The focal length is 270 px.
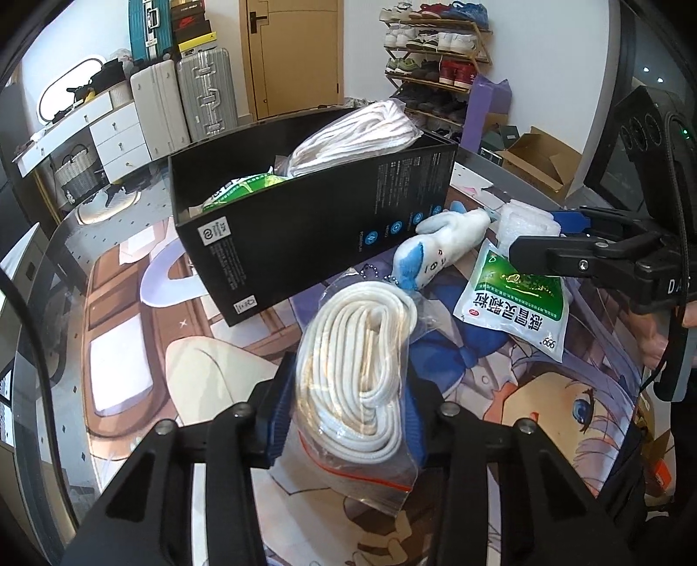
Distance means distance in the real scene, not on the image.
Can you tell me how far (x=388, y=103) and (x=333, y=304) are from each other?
0.436ft

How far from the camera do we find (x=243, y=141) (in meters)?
0.173

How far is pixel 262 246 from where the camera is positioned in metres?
0.120

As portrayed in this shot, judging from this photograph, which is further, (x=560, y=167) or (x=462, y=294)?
(x=560, y=167)

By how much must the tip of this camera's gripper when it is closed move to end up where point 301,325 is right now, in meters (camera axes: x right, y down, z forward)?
(-0.025, -0.015, 0.015)

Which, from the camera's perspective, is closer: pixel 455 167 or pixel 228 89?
pixel 455 167

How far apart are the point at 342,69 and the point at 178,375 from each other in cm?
273.5

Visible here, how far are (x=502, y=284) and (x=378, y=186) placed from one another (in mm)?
98

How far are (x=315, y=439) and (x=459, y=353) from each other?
0.090 m

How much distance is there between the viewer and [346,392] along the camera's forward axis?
0.301ft

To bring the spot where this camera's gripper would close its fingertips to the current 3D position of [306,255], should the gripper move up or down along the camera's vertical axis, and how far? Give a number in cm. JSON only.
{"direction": "up", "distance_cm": 5.3}

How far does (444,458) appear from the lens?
6.2 cm

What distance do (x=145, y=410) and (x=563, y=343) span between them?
260mm

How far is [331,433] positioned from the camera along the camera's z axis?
0.085 meters

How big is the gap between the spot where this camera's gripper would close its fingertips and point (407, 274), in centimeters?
5.4

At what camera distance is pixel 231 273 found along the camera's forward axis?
0.391 ft

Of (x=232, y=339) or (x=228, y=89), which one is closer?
(x=232, y=339)

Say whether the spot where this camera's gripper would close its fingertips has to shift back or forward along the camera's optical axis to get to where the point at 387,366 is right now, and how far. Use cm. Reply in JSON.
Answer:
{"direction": "back", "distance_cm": 3.1}

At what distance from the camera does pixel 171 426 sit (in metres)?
0.061

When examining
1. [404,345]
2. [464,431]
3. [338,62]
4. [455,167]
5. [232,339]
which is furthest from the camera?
[338,62]

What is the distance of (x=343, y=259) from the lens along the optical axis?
6.42 inches

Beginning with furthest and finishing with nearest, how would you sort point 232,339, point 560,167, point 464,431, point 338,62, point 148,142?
point 338,62, point 148,142, point 560,167, point 232,339, point 464,431

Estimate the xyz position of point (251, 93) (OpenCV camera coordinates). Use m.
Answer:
(-0.789, -1.609, 1.656)

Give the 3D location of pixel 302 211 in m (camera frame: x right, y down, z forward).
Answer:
(-0.021, -0.036, 0.121)

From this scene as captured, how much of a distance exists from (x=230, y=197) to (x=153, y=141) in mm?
1748

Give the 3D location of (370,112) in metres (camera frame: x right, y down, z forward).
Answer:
(0.015, -0.116, 0.147)

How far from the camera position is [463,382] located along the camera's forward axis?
0.404ft
